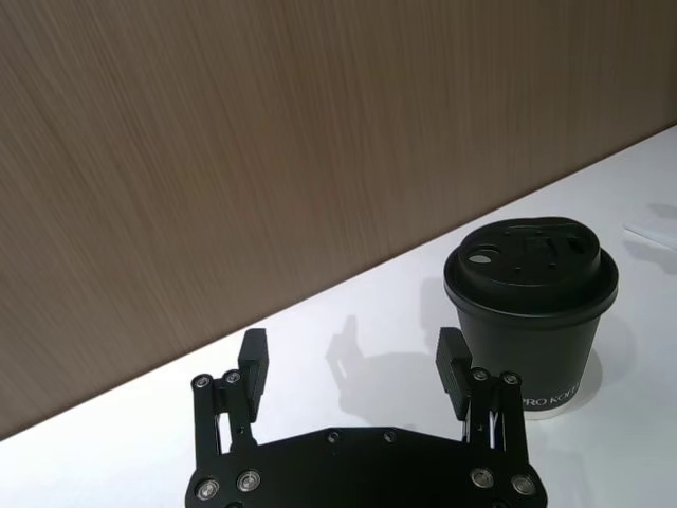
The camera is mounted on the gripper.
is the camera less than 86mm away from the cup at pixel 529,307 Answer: Nope.
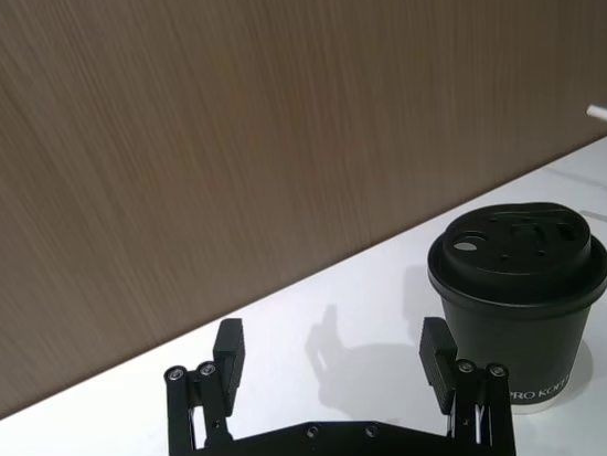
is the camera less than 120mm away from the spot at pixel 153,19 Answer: Nope.
